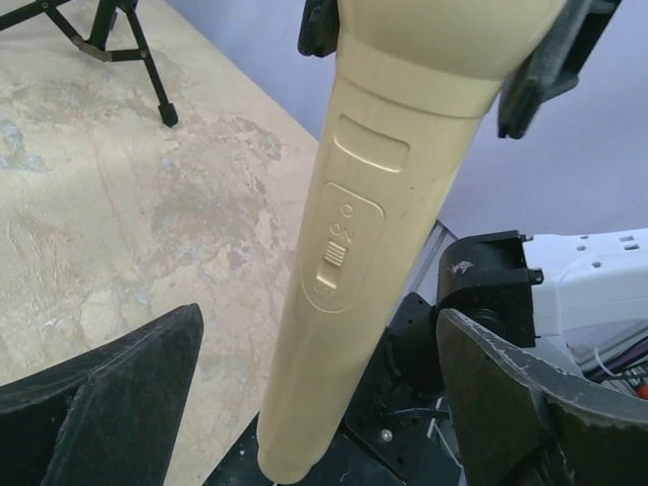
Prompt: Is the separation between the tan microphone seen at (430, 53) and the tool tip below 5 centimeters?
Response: No

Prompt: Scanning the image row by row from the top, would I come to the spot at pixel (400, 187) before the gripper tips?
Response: Yes

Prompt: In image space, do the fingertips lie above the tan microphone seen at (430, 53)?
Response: No

